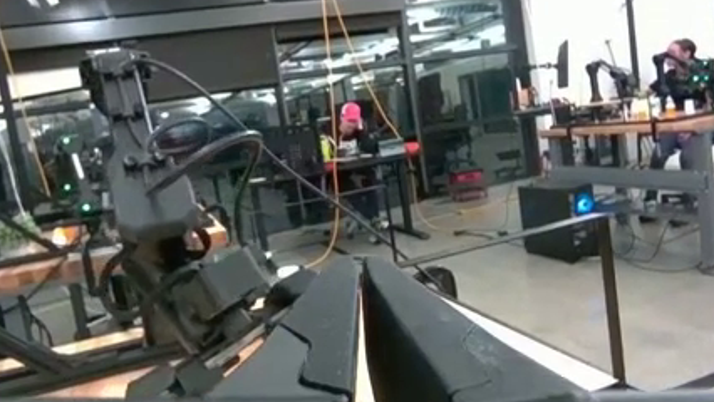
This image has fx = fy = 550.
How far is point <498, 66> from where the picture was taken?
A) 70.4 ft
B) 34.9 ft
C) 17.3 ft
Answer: C
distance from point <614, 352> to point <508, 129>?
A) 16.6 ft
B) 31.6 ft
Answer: A
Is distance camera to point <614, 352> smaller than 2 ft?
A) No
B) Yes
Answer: B
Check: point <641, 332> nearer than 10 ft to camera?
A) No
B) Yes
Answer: B
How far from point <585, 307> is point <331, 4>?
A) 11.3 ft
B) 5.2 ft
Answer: A
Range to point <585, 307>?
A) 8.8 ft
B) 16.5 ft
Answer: A
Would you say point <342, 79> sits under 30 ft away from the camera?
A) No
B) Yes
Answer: B
